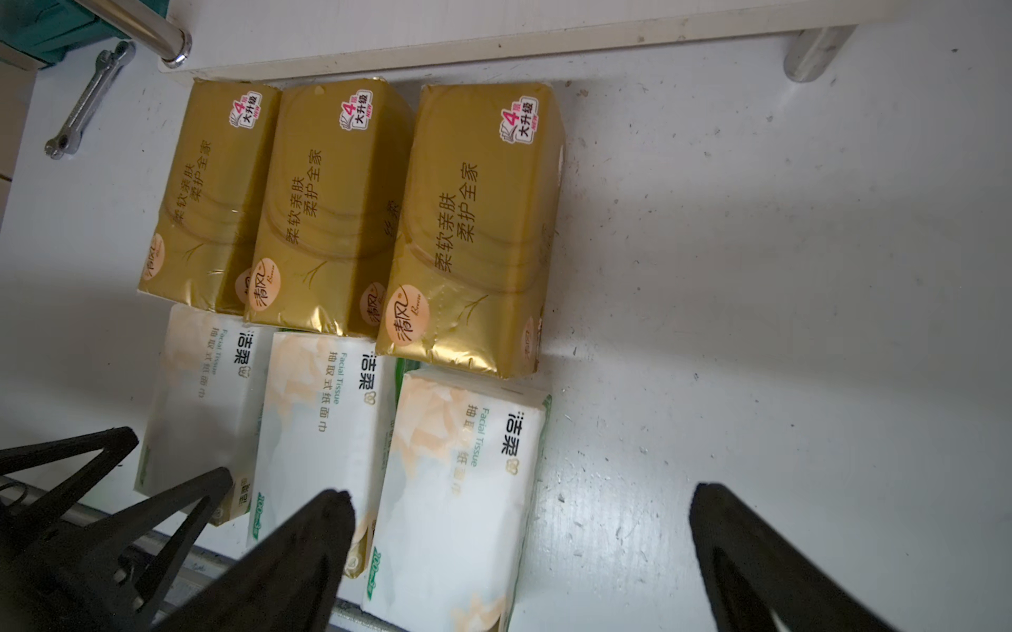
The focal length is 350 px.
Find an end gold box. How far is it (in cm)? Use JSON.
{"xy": [472, 253], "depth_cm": 19.4}
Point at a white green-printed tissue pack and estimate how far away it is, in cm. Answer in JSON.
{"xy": [458, 481], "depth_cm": 20.2}
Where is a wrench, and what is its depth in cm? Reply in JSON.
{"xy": [110, 60], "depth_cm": 38.7}
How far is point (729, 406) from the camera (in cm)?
22.2
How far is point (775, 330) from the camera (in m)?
0.220
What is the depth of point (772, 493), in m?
0.212
